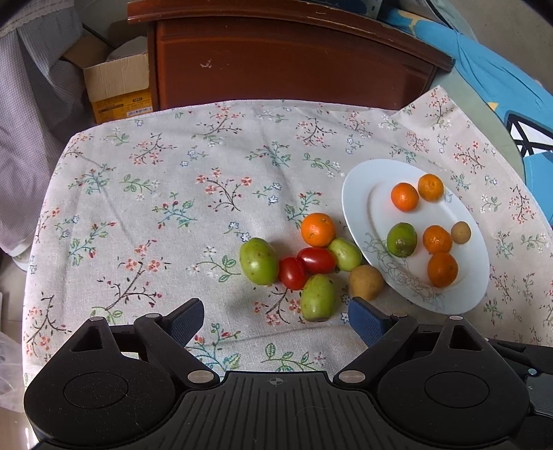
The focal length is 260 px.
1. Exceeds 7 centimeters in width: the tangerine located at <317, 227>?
no
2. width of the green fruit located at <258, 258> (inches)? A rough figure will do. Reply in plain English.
The true width of the green fruit located at <258, 258> is 1 inch.
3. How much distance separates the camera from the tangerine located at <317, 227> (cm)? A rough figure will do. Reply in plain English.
The camera is separated from the tangerine located at <317, 227> by 21 centimeters.
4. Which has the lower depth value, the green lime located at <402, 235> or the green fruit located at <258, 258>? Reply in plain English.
Looking at the green lime located at <402, 235> and the green fruit located at <258, 258>, what sits nearer the lens is the green fruit.
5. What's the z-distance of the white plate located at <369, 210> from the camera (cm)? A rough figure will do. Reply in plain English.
The distance between the lens and the white plate located at <369, 210> is 25 centimeters.
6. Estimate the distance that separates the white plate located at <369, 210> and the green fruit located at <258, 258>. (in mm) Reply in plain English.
The distance from the white plate located at <369, 210> to the green fruit located at <258, 258> is 136 millimeters.
